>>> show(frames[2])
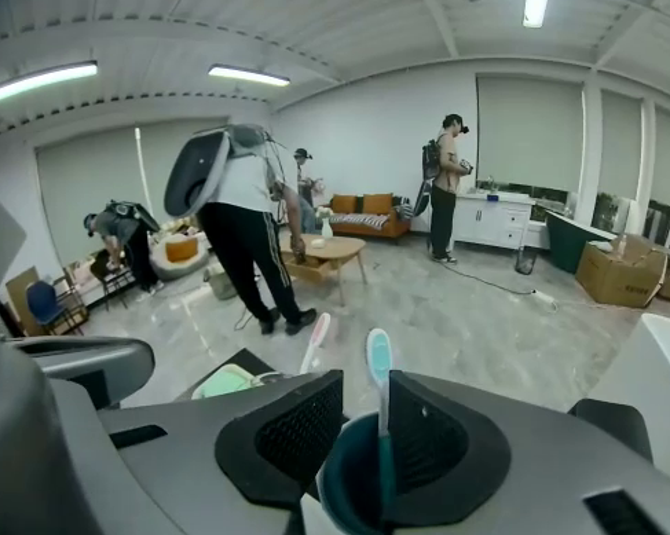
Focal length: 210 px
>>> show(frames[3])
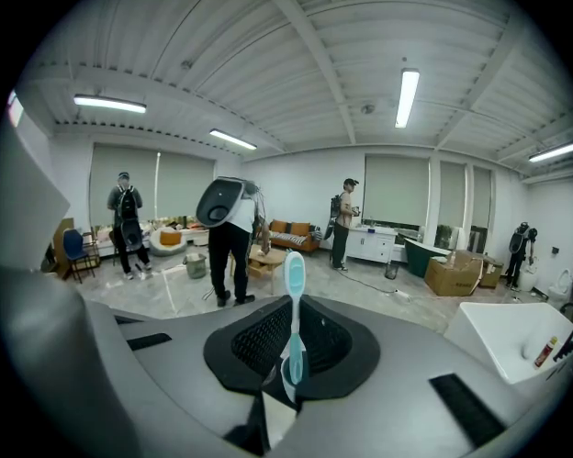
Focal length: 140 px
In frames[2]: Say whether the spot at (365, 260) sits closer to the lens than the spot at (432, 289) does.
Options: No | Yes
No
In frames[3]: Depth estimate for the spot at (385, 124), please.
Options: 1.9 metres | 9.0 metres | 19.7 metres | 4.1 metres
1.9 metres
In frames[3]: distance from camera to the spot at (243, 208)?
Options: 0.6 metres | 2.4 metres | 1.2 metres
1.2 metres
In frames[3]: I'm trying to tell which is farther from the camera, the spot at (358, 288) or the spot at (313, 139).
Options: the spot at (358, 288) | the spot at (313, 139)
the spot at (313, 139)
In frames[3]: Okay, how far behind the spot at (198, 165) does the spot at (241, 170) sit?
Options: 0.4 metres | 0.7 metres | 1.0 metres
1.0 metres
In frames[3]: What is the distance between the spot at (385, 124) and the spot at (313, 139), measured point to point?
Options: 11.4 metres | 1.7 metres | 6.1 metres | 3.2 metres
1.7 metres
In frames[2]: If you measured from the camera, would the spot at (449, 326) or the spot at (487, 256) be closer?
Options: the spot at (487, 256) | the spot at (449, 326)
the spot at (449, 326)
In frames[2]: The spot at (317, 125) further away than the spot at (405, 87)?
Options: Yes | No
Yes
